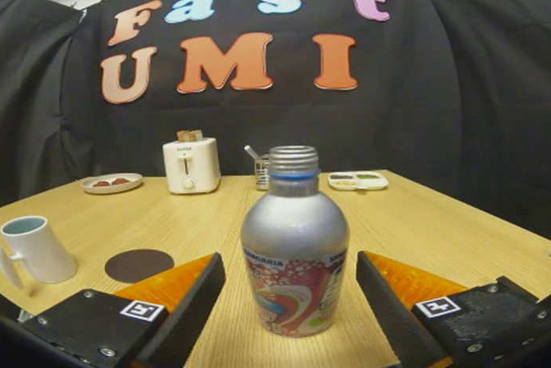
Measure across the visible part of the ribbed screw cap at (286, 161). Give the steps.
Real size ≈ 2.8 cm
Edge pixels: (270, 161), (317, 161)
Size in the image = 317 − 270 = 47 px
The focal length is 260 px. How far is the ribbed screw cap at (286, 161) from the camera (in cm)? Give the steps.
Distance from the camera = focal length × real size / size in the image = 260 × 2.8 / 47 = 15.5 cm
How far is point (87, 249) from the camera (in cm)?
30.3
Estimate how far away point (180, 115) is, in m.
0.978
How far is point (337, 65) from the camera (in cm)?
92.5
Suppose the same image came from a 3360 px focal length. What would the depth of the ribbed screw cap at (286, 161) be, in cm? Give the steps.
Distance from the camera = focal length × real size / size in the image = 3360 × 2.8 / 47 = 200.2 cm
